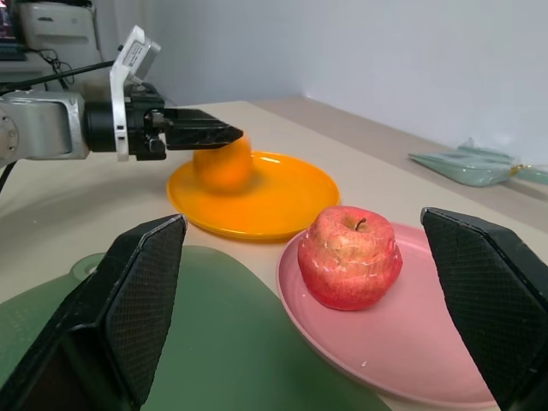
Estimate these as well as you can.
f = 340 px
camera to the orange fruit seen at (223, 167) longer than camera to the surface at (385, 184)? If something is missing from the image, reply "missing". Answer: No.
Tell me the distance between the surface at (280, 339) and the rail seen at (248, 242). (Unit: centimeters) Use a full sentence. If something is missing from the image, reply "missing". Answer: missing
